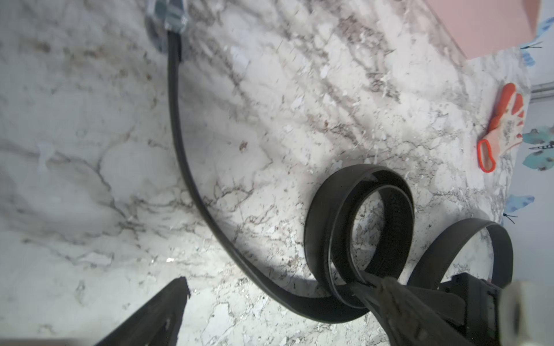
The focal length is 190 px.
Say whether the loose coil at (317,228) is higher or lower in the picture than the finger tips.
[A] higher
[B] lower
[A]
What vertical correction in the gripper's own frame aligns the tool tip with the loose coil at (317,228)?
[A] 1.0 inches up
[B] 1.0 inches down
[B]
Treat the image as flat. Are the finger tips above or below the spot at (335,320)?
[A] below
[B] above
[B]
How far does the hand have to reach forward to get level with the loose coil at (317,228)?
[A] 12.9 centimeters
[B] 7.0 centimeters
[B]
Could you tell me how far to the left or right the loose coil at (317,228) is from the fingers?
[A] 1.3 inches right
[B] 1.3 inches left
[A]
